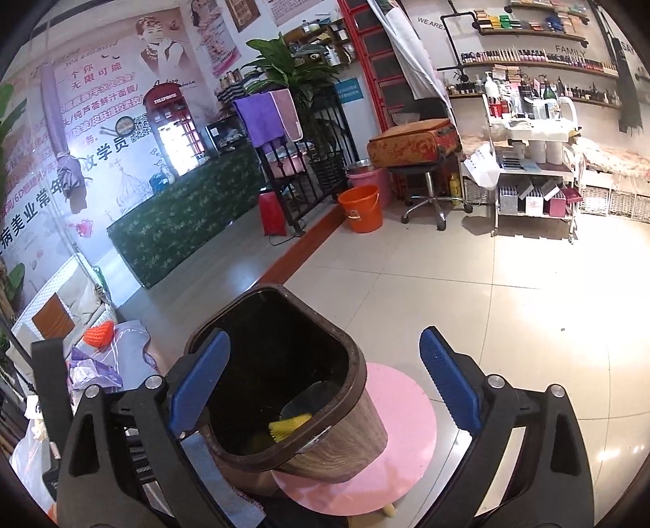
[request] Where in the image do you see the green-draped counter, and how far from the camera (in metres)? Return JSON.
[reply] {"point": [183, 219], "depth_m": 2.1}
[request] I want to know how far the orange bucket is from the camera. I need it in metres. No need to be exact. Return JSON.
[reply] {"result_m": 1.6}
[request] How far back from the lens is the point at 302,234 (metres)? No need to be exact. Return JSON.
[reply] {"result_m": 1.7}
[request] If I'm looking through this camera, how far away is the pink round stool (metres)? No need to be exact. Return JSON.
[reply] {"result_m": 0.4}
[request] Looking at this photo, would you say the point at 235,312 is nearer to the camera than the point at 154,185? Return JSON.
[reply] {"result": true}
